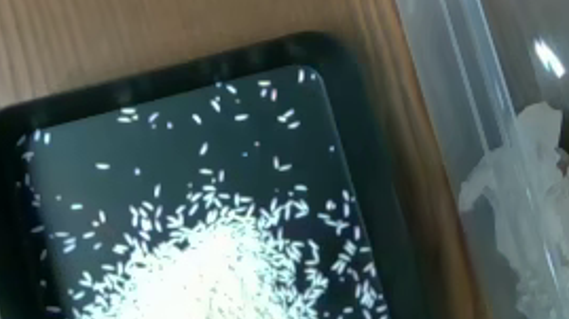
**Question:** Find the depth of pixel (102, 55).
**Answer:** 13.8 in

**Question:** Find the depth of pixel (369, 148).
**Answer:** 14.5 in

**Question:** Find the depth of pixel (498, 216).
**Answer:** 14.1 in

